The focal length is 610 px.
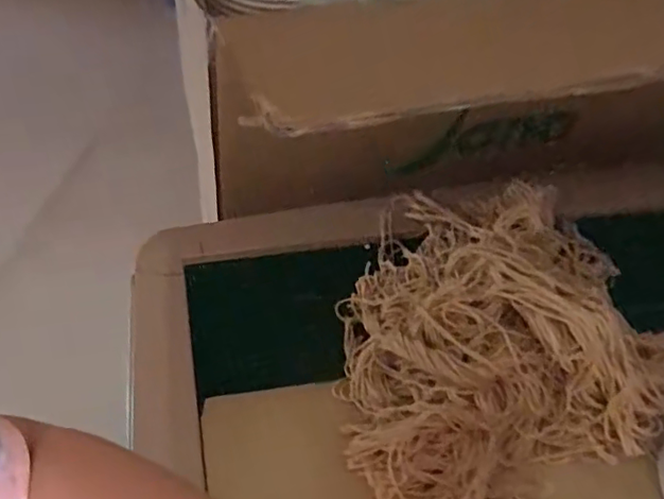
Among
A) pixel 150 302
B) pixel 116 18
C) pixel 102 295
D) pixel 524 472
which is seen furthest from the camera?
pixel 102 295

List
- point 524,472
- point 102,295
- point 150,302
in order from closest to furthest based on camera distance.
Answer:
point 524,472 < point 150,302 < point 102,295

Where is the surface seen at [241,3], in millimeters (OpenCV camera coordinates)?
(-86, -227, 574)

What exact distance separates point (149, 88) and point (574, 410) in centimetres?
93.0

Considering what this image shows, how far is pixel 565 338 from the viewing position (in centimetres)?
45.6

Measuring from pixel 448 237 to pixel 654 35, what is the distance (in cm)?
41.0

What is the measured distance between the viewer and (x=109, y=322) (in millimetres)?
1626

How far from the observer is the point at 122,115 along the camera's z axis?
1.21m

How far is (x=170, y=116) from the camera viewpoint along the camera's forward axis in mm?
1200

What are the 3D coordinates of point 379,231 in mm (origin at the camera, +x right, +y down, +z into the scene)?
(42, -15, 586)

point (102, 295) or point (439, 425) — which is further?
point (102, 295)

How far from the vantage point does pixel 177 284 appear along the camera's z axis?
0.55 metres

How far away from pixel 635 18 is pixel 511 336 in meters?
0.49

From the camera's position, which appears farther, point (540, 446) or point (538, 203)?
point (538, 203)

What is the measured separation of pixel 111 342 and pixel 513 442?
1.44 m

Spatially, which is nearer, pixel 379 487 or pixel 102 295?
pixel 379 487

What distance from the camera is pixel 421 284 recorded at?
0.51 metres

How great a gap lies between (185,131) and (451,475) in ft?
3.12

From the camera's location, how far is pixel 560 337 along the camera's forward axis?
1.497 feet

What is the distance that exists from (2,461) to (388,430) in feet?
0.85

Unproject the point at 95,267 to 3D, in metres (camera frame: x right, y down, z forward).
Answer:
(-0.634, 0.047, 1.580)

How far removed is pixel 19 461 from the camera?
0.29 meters

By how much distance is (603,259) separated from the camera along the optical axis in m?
0.58
